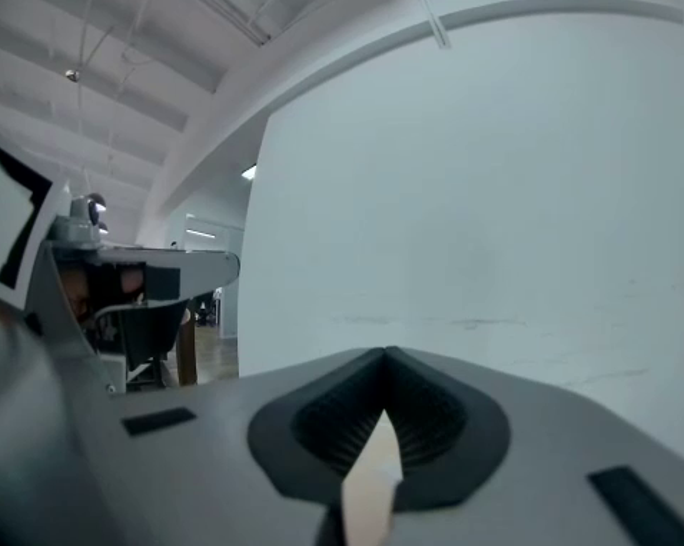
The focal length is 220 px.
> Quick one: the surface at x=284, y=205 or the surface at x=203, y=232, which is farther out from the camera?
The surface at x=203, y=232.
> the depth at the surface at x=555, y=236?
32.4 cm.
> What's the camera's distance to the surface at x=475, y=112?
42.8 cm.
